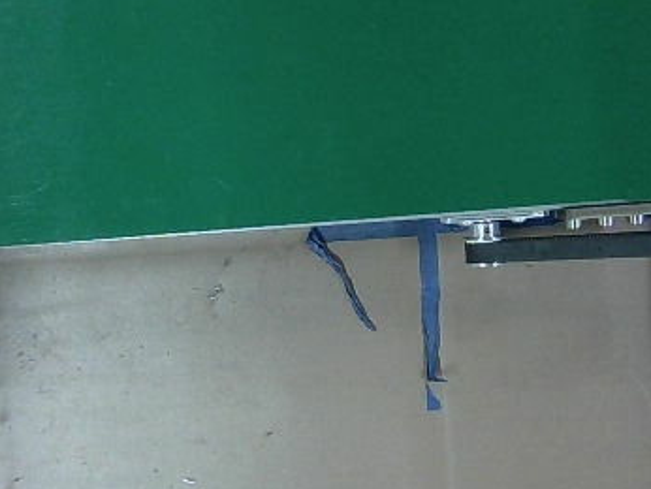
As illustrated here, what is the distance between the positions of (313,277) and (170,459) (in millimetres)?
131

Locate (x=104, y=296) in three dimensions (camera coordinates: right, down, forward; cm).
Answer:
(-12.4, 2.9, 48.7)

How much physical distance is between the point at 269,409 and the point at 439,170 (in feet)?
0.567

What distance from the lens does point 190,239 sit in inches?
19.02

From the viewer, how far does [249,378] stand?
1.598ft

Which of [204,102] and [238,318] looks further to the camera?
[238,318]

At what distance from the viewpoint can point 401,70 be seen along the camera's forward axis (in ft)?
1.324

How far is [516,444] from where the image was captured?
1.589 feet

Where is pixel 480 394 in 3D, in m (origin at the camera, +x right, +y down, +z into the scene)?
(0.085, 0.082, 0.483)

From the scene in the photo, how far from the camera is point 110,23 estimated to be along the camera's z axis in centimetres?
40.7

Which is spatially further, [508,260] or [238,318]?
[238,318]

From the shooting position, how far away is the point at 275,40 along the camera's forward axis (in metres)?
0.405

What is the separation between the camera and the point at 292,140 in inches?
15.99

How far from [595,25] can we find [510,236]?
0.104m

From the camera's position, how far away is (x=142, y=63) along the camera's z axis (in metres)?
0.407

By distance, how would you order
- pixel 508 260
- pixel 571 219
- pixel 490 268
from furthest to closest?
pixel 490 268 → pixel 508 260 → pixel 571 219

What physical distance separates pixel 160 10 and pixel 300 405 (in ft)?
0.734

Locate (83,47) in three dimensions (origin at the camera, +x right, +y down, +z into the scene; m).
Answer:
(-0.113, -0.092, 0.408)

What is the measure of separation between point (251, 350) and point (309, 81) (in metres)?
0.161

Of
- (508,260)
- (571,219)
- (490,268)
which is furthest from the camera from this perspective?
(490,268)

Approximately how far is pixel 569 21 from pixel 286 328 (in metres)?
0.215

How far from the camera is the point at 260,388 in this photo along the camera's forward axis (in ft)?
1.599

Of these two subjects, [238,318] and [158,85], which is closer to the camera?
[158,85]
